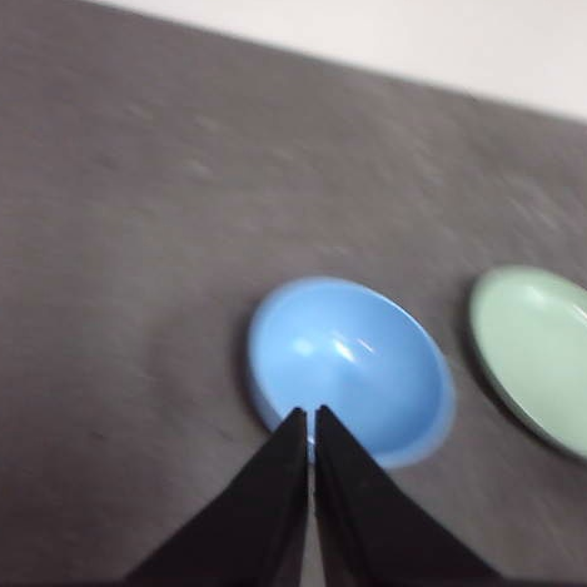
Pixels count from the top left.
Straight-line distance, gripper fingertips to the blue bowl seen at x=332, y=343? In cm, please.
=> 28.8 cm
